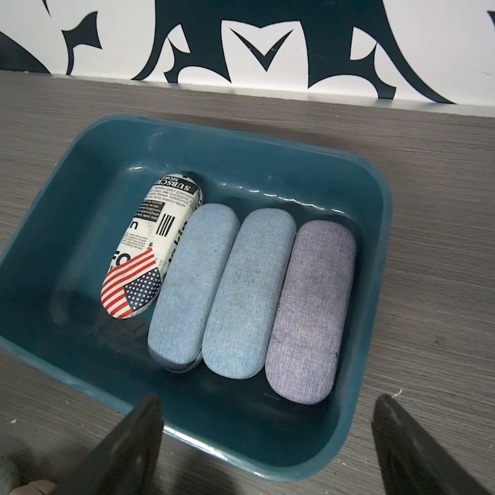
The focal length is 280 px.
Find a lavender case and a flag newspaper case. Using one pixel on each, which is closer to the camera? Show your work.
Lavender case: at (312, 308), depth ≈ 23.7 cm
Flag newspaper case: at (148, 248), depth ≈ 28.9 cm
Compare the depths: 23.7 < 28.9
Closer to the camera: lavender case
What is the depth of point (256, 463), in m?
0.181
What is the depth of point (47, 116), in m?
0.475
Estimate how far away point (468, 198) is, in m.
0.302
